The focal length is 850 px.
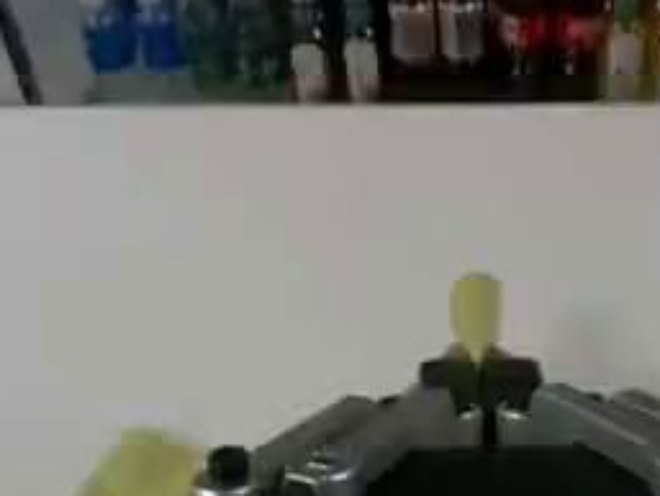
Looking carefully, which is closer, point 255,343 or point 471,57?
point 255,343

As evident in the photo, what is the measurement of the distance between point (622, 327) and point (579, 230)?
0.181ft

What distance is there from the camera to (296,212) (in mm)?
354

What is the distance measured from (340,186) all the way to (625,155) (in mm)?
123

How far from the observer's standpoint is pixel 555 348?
10.69 inches

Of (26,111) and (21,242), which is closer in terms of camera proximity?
(21,242)

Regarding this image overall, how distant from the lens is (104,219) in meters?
0.368

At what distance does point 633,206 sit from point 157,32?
980 millimetres

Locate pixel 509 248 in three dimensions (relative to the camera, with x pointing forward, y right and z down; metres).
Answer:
(0.316, 0.068, 0.000)

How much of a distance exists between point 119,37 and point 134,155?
87.7cm

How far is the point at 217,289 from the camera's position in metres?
0.322

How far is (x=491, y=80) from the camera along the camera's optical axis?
1147mm

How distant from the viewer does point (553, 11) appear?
107.3 cm

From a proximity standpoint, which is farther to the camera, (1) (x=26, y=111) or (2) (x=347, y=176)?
(1) (x=26, y=111)

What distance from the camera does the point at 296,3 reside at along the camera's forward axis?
114.1 cm

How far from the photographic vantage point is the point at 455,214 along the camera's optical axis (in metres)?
0.337

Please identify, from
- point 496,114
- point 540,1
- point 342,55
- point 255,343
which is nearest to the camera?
point 255,343

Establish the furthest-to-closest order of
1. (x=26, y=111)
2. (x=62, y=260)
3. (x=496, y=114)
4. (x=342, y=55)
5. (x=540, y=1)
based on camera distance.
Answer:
(x=342, y=55) > (x=540, y=1) > (x=26, y=111) > (x=496, y=114) > (x=62, y=260)

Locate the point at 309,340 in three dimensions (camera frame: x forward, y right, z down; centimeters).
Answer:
(29.4, -0.6, 3.1)

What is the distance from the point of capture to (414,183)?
0.358 metres

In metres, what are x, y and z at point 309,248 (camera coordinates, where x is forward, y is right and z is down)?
(0.334, -0.007, 0.000)

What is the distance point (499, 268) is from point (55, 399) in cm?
15.5

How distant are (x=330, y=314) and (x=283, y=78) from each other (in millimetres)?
970
